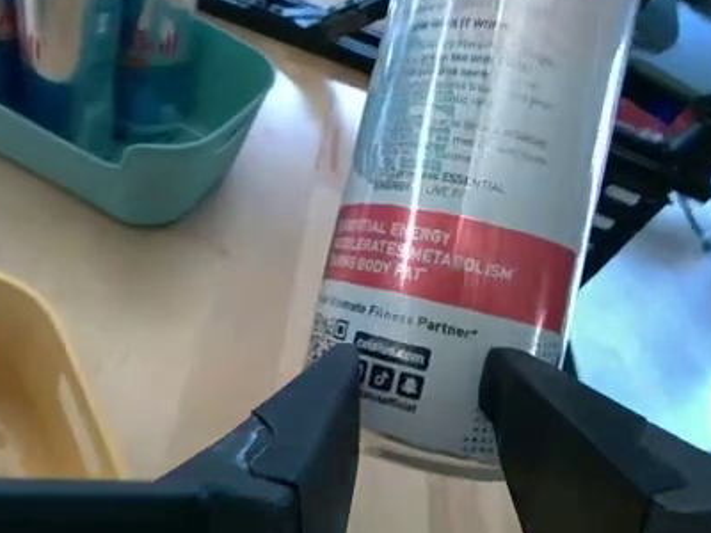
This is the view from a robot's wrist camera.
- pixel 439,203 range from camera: 11 centimetres
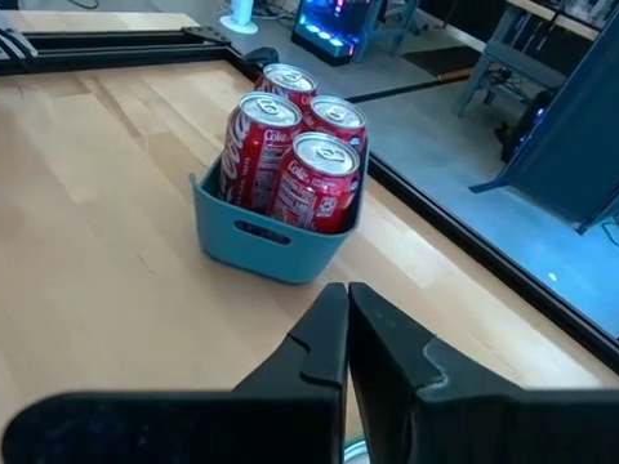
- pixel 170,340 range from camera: 32 centimetres
